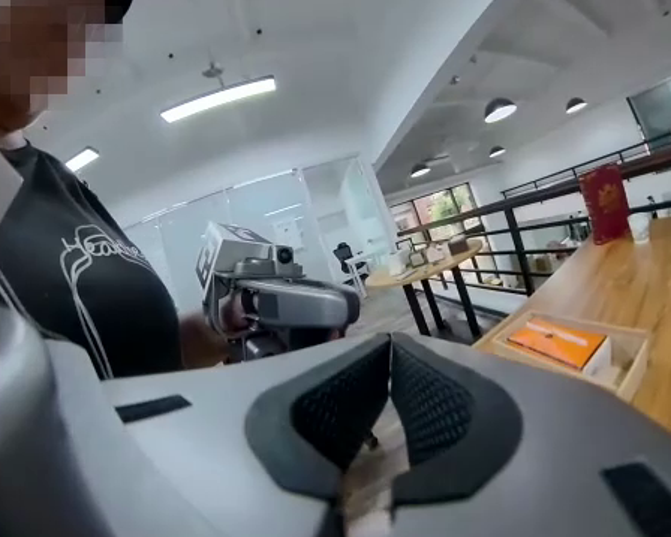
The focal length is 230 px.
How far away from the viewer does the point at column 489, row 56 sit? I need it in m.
About 2.30 m.
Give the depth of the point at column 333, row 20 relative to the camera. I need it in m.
I'd estimate 1.74 m.
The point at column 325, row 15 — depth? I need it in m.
Somewhere near 1.67 m.
